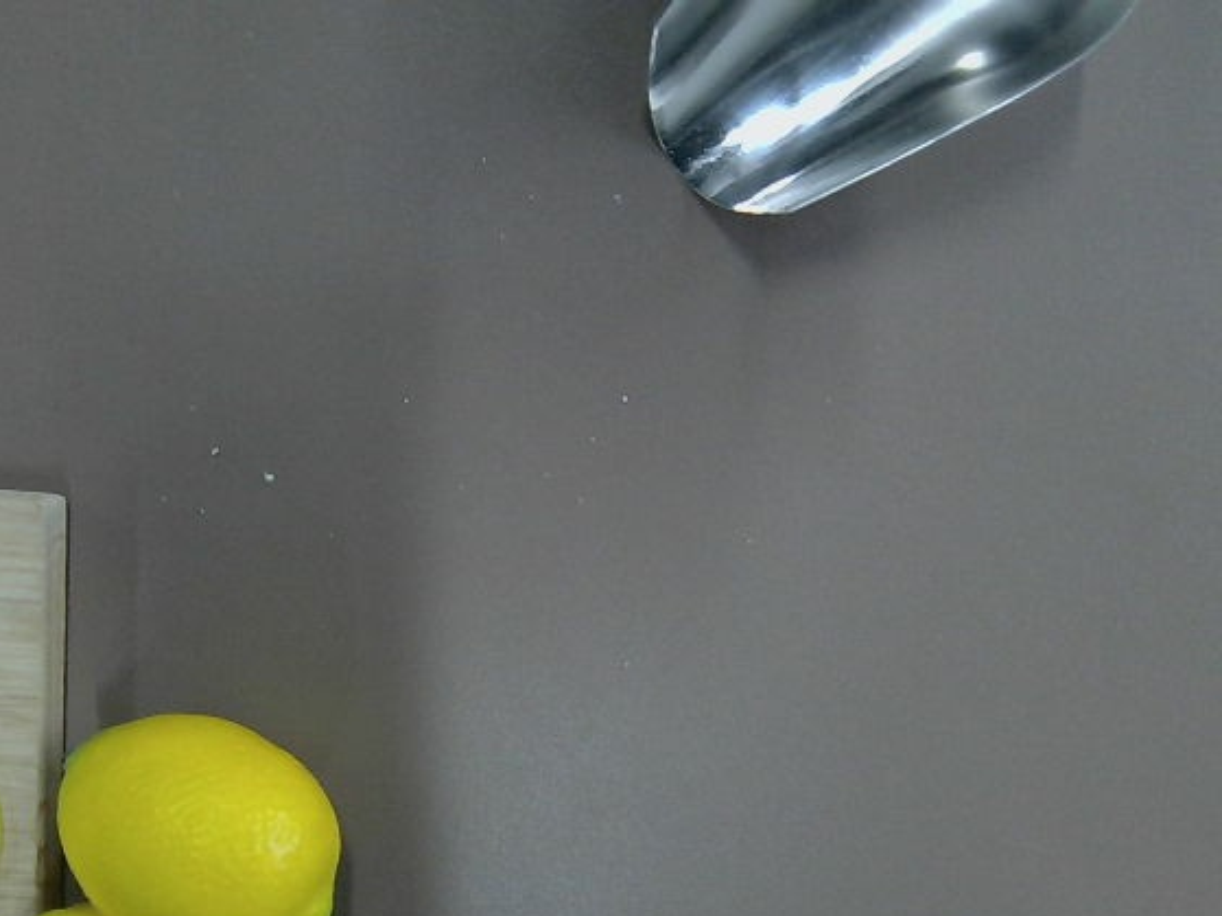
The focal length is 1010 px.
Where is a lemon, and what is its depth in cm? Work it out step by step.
Location: (200, 831)
Opposite edges: (62, 840), (339, 840)
Size in pixels = 339 - 62 = 277 px
Real size ≈ 8.0 cm
Distance = focal length * real size / size in pixels = 1010 * 8.0 / 277 = 29.2 cm
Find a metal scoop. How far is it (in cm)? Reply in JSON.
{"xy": [781, 99], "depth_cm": 29.8}
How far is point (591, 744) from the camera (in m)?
0.339
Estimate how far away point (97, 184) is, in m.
0.326
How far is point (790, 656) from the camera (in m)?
0.334
